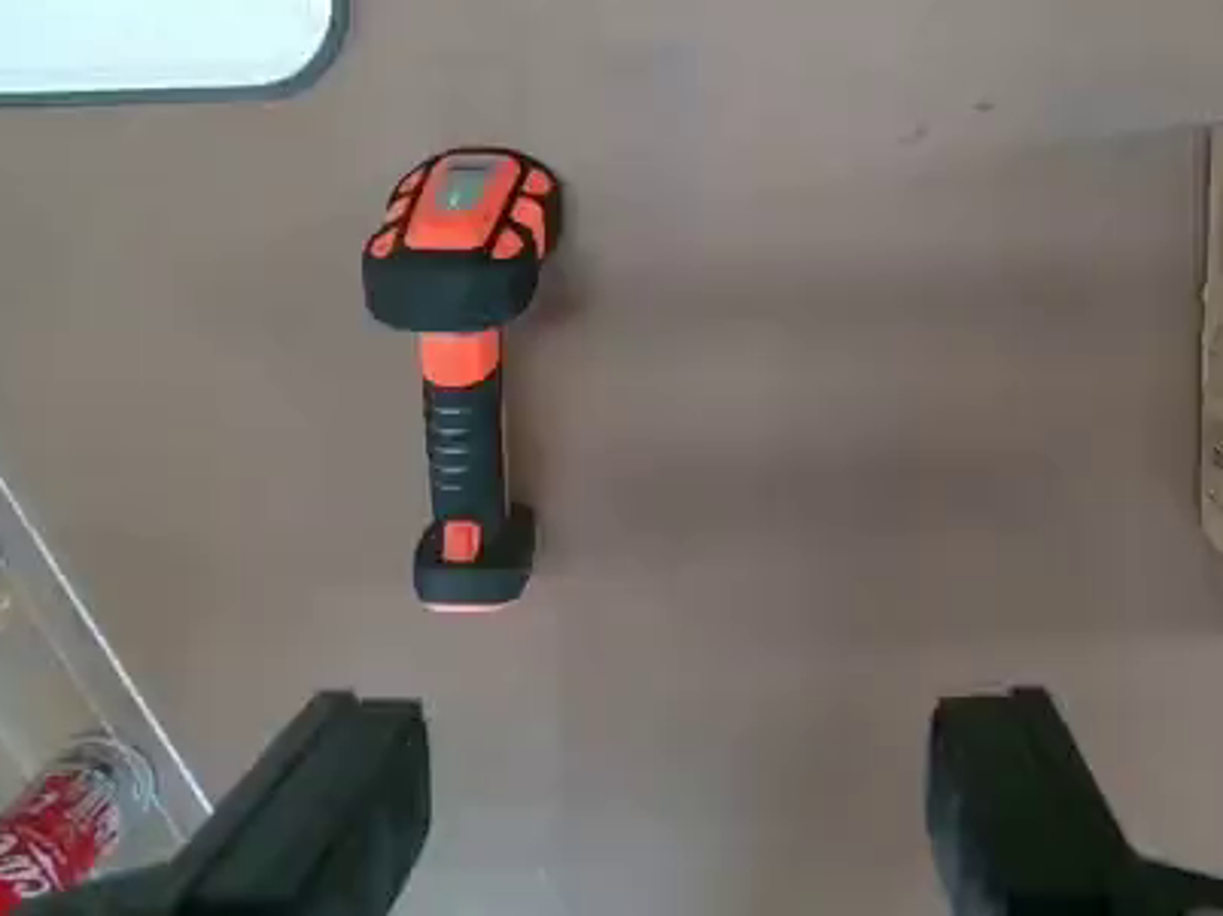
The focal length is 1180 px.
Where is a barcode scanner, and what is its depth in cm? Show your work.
Pixel: (470, 226)
Endpoints: (431, 606), (470, 148)
Size in pixels = √((470 − 431)² + (606 − 148)²) = 460 px
Real size ≈ 20.1 cm
Distance from the camera = focal length × real size ÷ size in pixels = 1180 × 20.1 ÷ 460 = 51.6 cm
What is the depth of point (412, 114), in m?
0.538
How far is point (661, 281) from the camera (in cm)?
55.5
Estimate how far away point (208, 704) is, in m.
0.595
